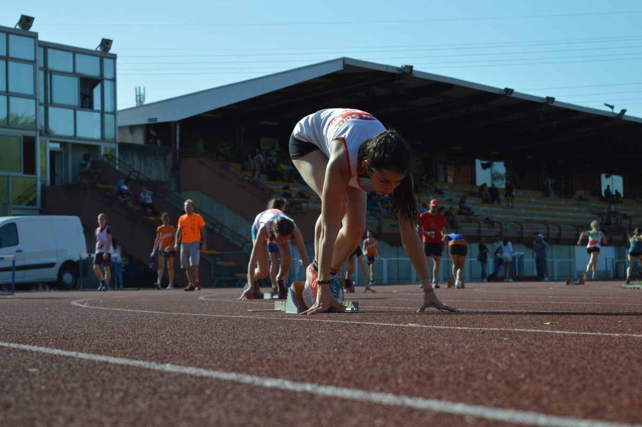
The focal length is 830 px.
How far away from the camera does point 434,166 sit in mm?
46125

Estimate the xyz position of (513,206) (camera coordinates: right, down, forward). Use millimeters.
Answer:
(10322, -359, 44688)

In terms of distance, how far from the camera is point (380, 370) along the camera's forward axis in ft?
11.5

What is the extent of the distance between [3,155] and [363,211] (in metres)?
26.1

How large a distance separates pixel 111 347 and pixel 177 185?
96.5 feet

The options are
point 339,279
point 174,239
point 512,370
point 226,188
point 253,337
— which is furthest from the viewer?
point 226,188

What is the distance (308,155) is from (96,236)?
48.9 feet

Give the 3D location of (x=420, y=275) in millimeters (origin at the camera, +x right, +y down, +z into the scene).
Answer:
(830, 519, 6930)

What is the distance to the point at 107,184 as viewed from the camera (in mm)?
31516

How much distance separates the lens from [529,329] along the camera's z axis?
5.25 m

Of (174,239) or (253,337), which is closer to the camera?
(253,337)

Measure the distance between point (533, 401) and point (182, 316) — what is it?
5171 millimetres

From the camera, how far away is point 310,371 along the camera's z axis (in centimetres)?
354

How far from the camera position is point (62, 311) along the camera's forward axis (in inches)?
349

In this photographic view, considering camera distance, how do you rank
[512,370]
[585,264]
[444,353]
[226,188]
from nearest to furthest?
1. [512,370]
2. [444,353]
3. [226,188]
4. [585,264]

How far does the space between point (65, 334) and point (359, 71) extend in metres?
26.1

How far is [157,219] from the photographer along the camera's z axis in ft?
93.3

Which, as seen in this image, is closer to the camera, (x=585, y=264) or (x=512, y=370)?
(x=512, y=370)

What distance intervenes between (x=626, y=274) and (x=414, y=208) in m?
35.4

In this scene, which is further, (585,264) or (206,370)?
(585,264)

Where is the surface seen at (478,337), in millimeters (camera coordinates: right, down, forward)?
(900, 710, 4773)

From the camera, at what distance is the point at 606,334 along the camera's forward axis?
494cm

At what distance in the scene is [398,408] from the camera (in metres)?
2.70
